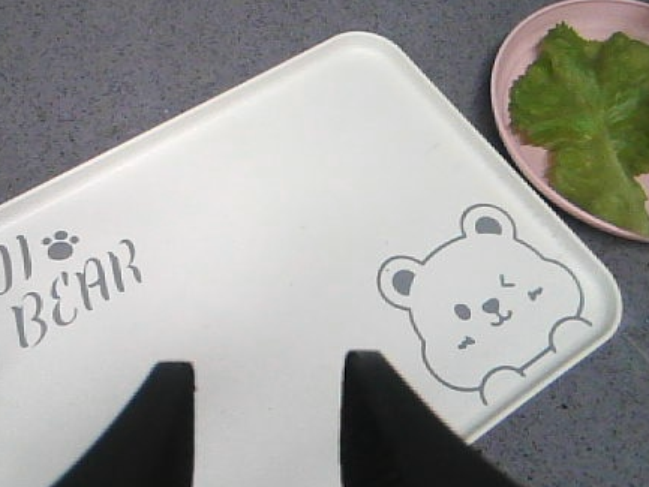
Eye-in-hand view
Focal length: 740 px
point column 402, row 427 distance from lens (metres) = 0.09
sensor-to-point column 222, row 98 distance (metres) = 0.48
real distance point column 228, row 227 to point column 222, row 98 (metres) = 0.09
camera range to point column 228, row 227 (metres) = 0.45
